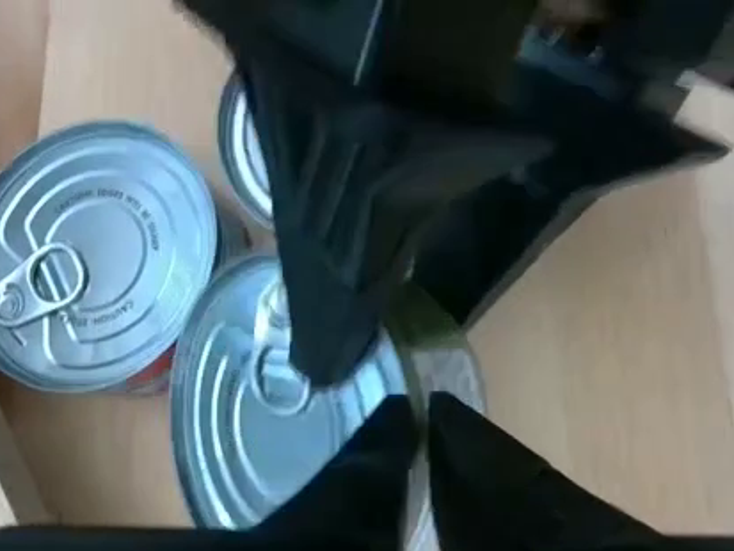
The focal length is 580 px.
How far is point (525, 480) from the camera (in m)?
0.07
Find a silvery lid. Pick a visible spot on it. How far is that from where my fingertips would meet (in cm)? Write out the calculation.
Where the fingertips would meet: at (411, 427), depth ~ 11.0 cm
Silvery lid: at (87, 255), depth ~ 16.8 cm
Forward = object depth - fingertip depth = 16.8 - 11.0 = 5.8 cm
Right of the fingertips ~ -8.9 cm
Down from the fingertips ~ -4.0 cm
Distance = sqrt(forward**2 + right**2 + down**2) = sqrt(5.8**2 + (-8.9)**2 + (-4.0)**2) = 11.4 cm
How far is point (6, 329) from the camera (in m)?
0.17
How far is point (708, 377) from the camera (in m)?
0.17
